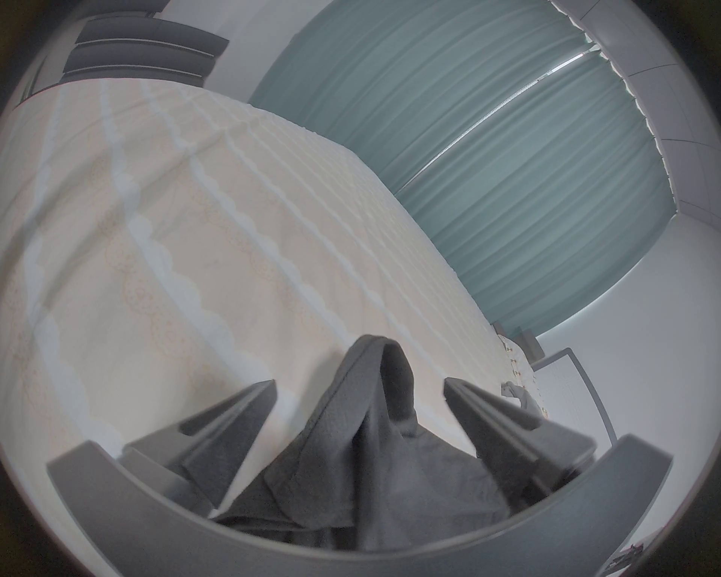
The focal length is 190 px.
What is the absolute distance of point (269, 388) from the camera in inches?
3.32

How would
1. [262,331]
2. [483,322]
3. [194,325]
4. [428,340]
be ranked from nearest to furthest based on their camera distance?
[194,325] → [262,331] → [428,340] → [483,322]

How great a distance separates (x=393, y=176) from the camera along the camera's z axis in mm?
1235

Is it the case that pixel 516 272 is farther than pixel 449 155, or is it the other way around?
pixel 516 272

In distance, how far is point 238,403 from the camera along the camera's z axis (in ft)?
0.212

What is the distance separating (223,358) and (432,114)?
1.569 metres

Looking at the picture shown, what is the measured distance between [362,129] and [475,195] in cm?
91.4

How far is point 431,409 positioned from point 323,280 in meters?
0.178

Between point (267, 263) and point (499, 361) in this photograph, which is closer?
point (267, 263)

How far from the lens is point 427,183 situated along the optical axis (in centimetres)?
117.7

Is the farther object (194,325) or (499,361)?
(499,361)

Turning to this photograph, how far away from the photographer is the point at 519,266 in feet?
3.928

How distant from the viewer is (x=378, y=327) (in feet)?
0.651

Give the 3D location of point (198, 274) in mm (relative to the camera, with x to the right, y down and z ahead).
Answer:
(-95, -8, 94)

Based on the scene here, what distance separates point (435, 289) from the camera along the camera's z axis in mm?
466

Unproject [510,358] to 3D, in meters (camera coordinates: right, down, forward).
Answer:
(0.927, 0.434, 0.970)

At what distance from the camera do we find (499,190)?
3.401 ft

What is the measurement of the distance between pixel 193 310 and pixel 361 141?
1538mm

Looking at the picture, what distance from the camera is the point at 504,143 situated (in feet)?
2.903

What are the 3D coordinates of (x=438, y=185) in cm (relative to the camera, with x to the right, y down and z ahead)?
(52.8, -69.3, 115.8)

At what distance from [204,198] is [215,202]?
0.010 meters

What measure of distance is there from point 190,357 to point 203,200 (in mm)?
120

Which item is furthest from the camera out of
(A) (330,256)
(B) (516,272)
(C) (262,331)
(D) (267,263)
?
(B) (516,272)
